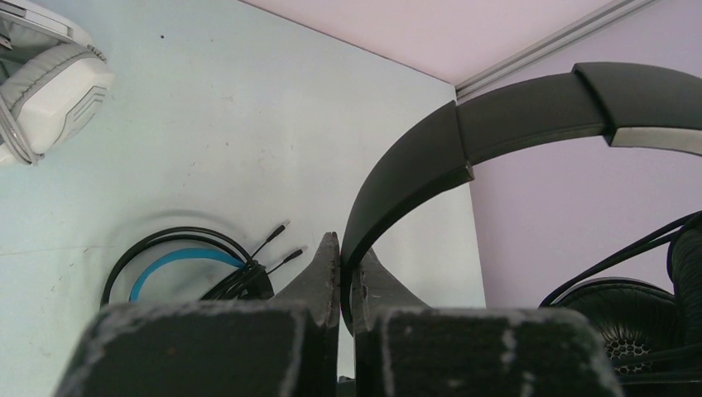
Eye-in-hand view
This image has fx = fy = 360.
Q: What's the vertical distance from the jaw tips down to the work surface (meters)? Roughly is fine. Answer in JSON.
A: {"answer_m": 0.37}
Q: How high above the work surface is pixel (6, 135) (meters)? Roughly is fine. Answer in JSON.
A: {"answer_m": 0.07}
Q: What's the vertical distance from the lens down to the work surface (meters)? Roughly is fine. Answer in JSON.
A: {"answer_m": 0.49}
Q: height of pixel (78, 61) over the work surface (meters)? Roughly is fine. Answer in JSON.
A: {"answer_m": 0.10}
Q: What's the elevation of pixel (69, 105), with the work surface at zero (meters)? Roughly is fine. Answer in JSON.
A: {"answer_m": 0.09}
